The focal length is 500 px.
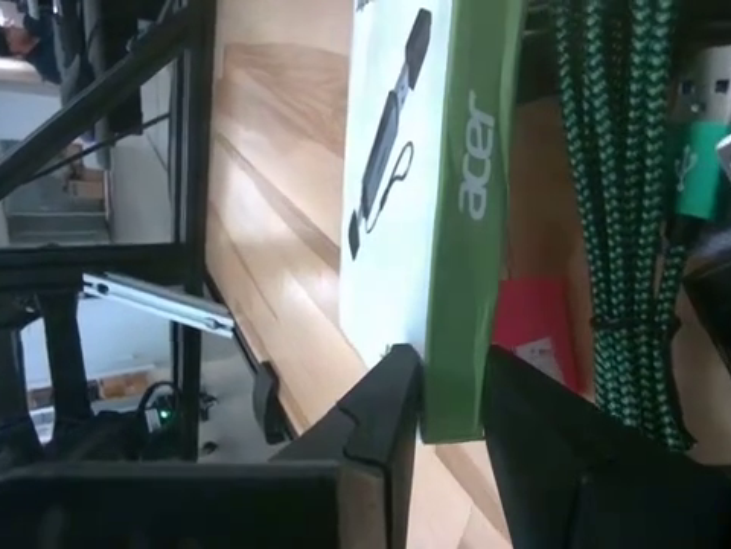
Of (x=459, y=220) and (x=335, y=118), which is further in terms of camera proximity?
(x=335, y=118)

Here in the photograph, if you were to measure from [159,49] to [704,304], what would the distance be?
1.523 feet

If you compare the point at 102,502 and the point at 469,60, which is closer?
the point at 102,502

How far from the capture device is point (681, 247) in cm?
9.1

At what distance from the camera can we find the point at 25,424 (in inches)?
22.24

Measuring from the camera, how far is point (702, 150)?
0.084 m

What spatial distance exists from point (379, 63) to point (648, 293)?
8.5 centimetres

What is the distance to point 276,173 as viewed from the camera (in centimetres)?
33.1

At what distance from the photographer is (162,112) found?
0.593 meters

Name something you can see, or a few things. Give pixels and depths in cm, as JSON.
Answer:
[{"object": "boxed card", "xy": [408, 199], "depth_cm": 10.8}]

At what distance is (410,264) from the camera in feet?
0.349

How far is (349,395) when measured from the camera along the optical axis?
0.257 feet

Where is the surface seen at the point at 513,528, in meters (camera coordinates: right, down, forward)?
(0.025, 0.043, 0.082)

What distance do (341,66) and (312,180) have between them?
65mm

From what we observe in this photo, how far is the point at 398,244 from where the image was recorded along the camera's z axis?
0.374 ft

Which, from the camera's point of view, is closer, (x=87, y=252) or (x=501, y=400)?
(x=501, y=400)

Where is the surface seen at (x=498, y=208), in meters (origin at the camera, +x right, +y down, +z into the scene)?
(0.026, -0.013, 0.094)

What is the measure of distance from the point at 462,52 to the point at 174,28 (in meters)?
0.419
